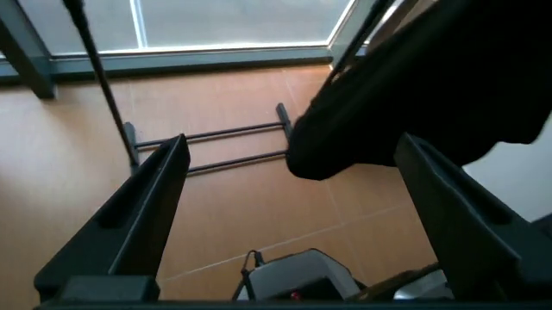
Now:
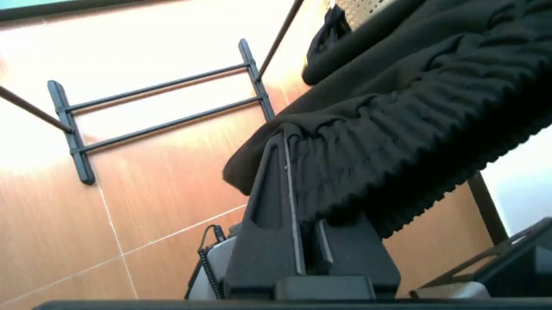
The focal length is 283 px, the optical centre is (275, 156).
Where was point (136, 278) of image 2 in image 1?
hidden
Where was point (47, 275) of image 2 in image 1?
hidden
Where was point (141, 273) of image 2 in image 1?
hidden
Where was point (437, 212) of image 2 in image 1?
hidden
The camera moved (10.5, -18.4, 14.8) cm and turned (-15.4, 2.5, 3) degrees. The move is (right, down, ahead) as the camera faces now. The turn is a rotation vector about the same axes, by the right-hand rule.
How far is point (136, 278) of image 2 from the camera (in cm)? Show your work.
In image 1: hidden, so can't triangulate
Estimated depth: about 121.6 cm
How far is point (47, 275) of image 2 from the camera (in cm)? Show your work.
In image 1: hidden, so can't triangulate
Estimated depth: about 111.9 cm
